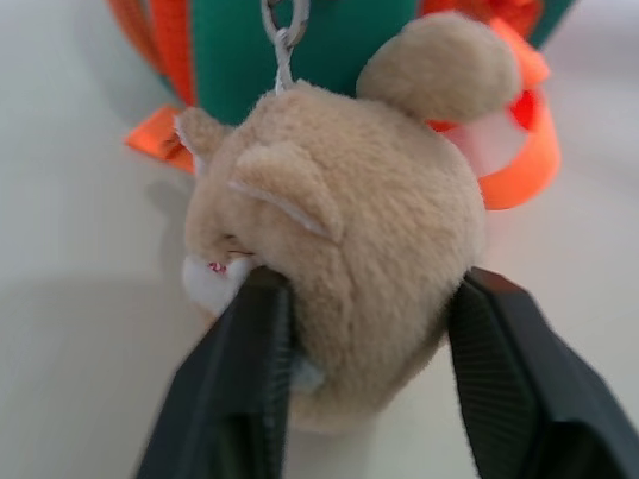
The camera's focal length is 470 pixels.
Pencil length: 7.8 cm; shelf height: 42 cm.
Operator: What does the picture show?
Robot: A robot gripper's dark fingers are around a tan plush animal on a pale surface, with green and orange items behind it.
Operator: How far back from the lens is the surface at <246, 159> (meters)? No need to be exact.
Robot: Approximately 0.09 meters.
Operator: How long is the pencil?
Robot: 7.8 cm
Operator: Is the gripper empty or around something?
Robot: The gripper's fingers are around the plush toy.
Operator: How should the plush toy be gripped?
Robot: Gently, around its soft body.
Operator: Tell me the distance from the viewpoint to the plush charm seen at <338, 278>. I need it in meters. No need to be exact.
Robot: About 0.08 meters from the camera.
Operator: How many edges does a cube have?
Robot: A cube has 12 edges.
